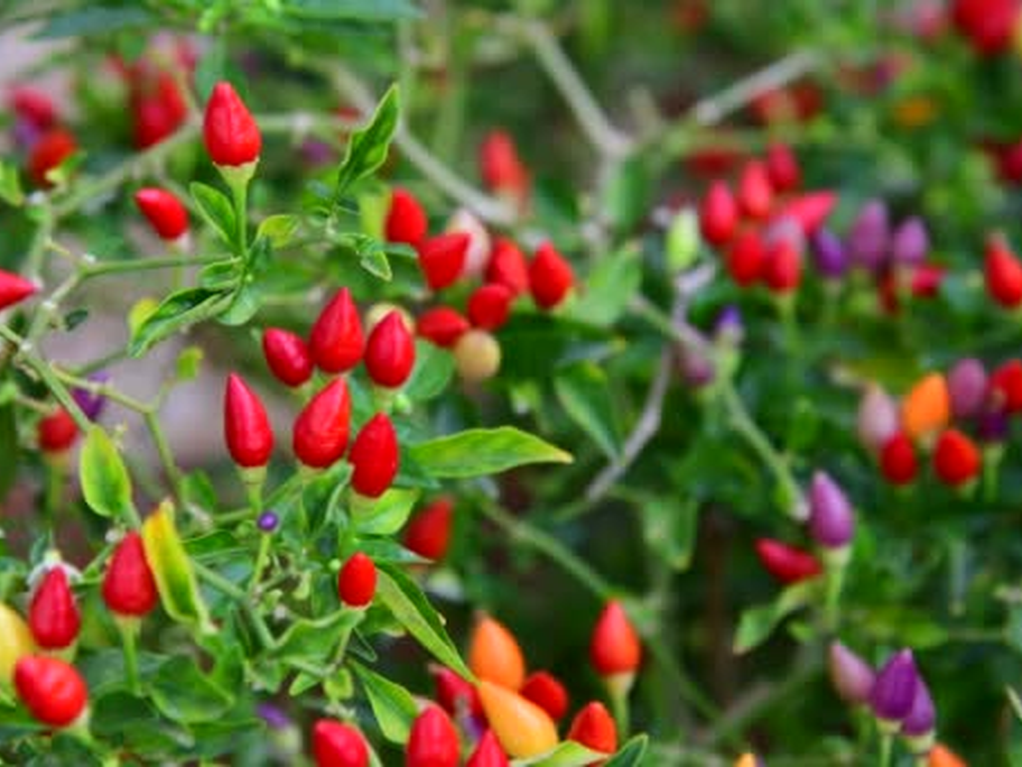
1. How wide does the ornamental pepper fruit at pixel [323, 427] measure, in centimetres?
Around 1 centimetre
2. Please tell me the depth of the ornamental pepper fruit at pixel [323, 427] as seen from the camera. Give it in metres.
Around 0.58 metres
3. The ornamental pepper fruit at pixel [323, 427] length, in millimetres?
Around 20 millimetres
